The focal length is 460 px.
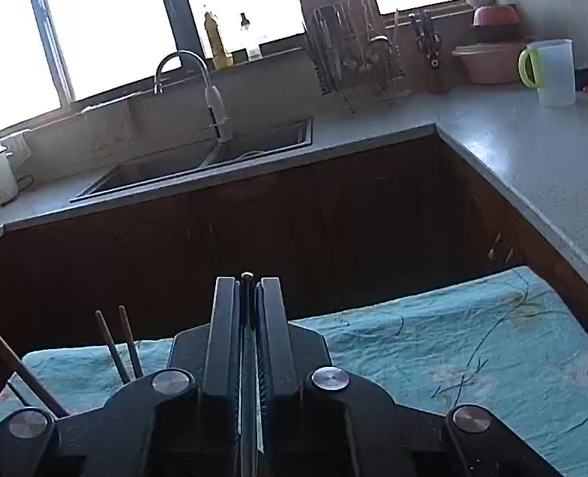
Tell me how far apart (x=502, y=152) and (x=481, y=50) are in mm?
702

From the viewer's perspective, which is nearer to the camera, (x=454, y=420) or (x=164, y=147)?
(x=454, y=420)

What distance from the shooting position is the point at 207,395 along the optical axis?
8.1 cm

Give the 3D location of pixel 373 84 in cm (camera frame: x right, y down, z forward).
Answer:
(28.7, -52.9, 153.5)

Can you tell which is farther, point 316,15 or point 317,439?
point 316,15

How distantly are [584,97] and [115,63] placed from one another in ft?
6.07

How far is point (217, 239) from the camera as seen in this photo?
4.425 ft

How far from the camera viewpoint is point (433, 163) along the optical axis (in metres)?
1.22

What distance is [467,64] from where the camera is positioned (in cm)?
144.1

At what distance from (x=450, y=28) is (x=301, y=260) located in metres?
0.96

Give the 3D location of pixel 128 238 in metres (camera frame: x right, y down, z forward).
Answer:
(-0.506, 0.008, 1.362)

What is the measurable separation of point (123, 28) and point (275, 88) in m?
0.79

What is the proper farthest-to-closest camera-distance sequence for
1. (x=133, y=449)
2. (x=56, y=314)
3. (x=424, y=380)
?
(x=56, y=314) > (x=424, y=380) > (x=133, y=449)

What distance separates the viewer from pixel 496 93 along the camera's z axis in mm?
1292

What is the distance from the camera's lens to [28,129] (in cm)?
188.1

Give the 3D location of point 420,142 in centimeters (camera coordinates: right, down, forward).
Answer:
(34.3, -24.9, 119.4)

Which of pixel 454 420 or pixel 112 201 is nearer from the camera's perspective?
pixel 454 420

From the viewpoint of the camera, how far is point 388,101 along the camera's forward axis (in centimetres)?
154.6

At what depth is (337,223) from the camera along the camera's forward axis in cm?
131.1

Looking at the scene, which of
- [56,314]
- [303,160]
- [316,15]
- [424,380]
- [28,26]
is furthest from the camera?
[28,26]

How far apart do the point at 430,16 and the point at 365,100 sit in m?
0.40

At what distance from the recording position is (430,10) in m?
1.54

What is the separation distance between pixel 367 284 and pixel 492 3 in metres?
1.25
